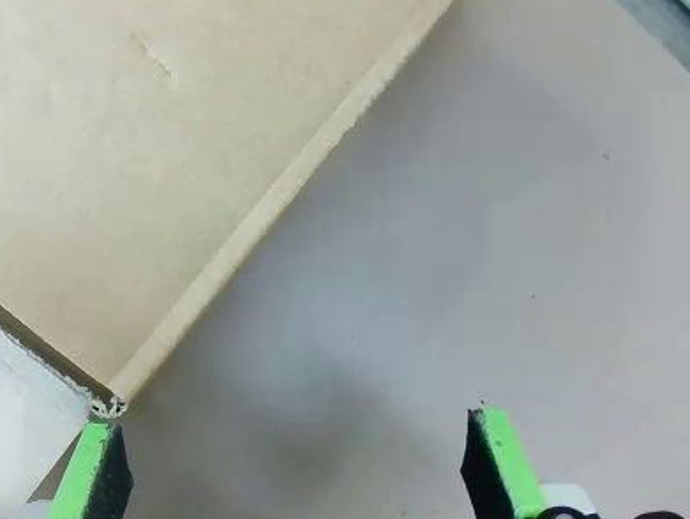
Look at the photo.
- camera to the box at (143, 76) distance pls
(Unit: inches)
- Maybe 6.0 inches.
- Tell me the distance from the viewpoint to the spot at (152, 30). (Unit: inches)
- I'd say 6.0 inches.
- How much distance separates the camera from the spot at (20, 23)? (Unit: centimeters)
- It's about 14.2 centimeters away.
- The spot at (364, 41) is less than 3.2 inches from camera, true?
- Nope.
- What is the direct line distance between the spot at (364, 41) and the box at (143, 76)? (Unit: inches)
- Just about 2.5 inches.
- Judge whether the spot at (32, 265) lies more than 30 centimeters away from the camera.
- Nope.
